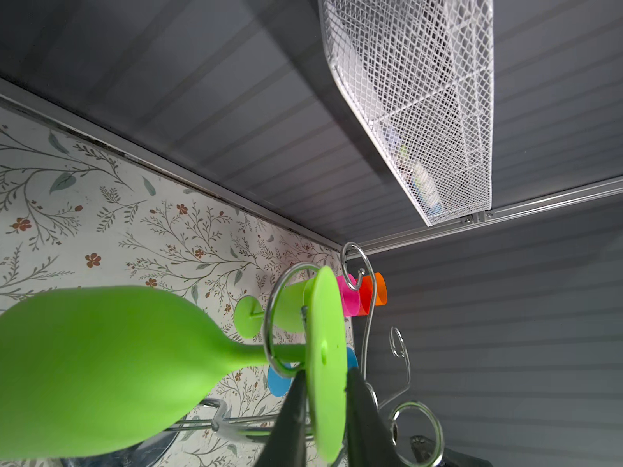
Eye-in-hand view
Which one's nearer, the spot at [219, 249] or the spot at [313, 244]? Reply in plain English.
The nearer to the camera, of the spot at [219, 249] and the spot at [313, 244], is the spot at [219, 249].
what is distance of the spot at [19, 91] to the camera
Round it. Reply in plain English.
The spot at [19, 91] lies at roughly 13 inches from the camera.
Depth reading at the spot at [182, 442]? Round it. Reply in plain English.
From the lens, the spot at [182, 442] is about 15 inches away.
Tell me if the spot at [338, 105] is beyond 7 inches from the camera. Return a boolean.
true
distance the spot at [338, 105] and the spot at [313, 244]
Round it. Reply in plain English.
The Euclidean distance from the spot at [338, 105] to the spot at [313, 244] measures 18 inches.
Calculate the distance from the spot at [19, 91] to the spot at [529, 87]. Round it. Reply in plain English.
The Euclidean distance from the spot at [19, 91] to the spot at [529, 87] measures 26 inches.
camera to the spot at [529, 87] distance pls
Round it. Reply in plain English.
The estimated depth of the spot at [529, 87] from the camera is 14 inches.
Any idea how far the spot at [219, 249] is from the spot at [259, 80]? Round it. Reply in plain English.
The direct distance between the spot at [219, 249] and the spot at [259, 80] works out to 11 inches.
